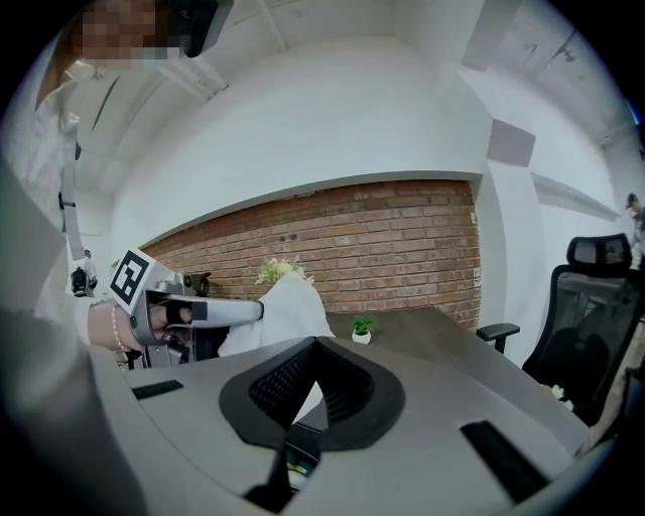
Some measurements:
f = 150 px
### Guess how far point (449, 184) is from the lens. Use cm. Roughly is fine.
Maybe 64 centimeters.

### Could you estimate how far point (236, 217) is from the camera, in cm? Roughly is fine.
I'd estimate 90 centimeters.

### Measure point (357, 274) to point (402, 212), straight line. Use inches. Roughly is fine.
16 inches or so.

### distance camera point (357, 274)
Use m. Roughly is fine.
That's 0.77 meters.

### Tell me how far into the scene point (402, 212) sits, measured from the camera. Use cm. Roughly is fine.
Point (402, 212) sits about 71 centimeters away.

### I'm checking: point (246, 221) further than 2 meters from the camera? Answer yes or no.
No.

